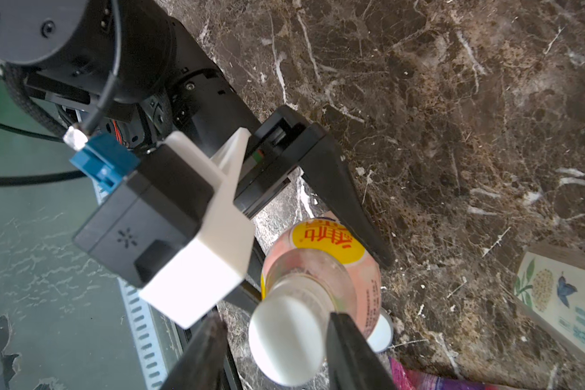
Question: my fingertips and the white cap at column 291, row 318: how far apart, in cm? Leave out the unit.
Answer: 0.9

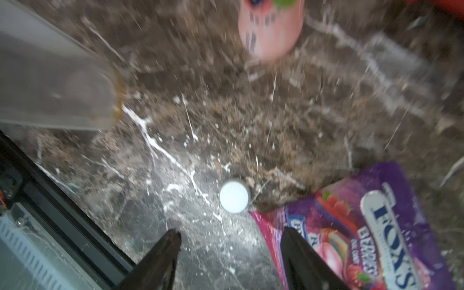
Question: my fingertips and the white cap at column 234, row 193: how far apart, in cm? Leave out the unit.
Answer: 10.9

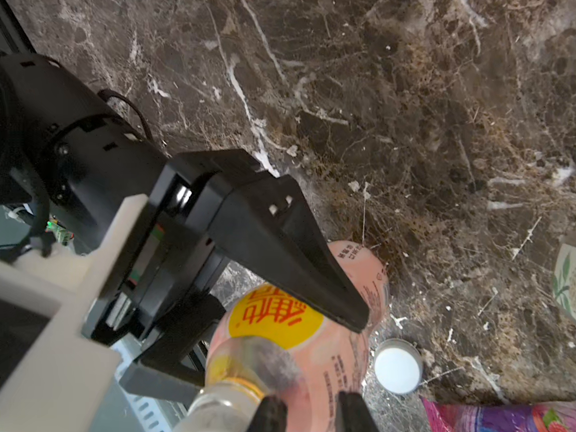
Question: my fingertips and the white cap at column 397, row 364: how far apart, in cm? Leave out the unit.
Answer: 20.4

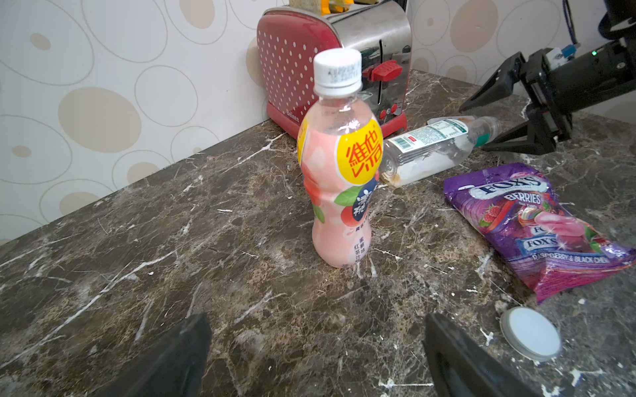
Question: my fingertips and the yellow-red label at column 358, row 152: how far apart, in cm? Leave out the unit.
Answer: 10.2

